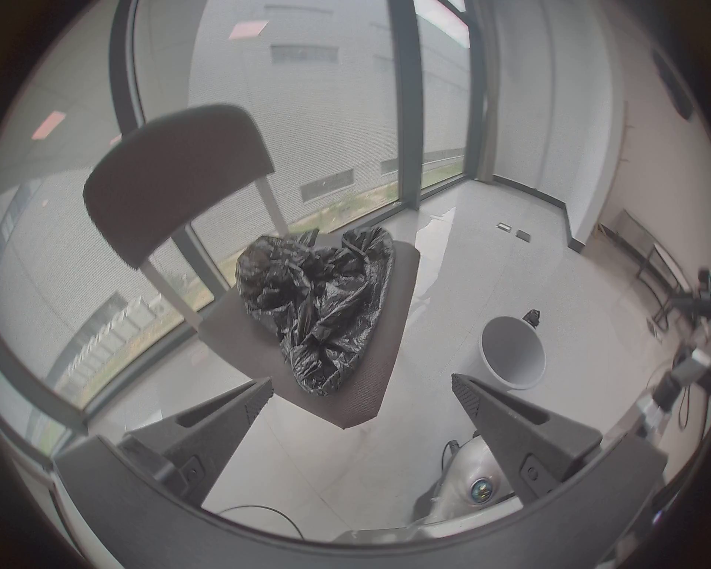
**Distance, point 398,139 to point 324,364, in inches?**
61.3 inches

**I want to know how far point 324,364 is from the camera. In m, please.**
0.226 meters

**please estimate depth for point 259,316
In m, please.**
0.267 meters

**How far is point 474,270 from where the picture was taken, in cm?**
95.5 centimeters

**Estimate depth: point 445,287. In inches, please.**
35.3 inches

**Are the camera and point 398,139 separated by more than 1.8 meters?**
No

